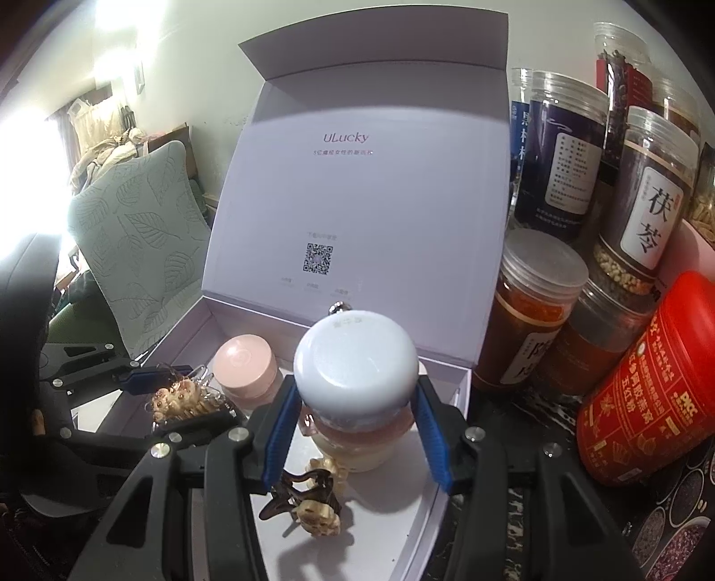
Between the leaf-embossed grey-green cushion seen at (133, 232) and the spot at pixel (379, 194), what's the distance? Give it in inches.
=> 30.7 inches
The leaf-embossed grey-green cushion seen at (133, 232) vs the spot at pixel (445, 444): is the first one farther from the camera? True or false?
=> true
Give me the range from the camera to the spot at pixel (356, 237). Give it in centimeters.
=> 16.7 centimeters
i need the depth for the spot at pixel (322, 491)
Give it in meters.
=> 0.110 meters
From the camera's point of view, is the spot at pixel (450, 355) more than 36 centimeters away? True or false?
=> false
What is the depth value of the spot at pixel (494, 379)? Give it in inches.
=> 7.1 inches
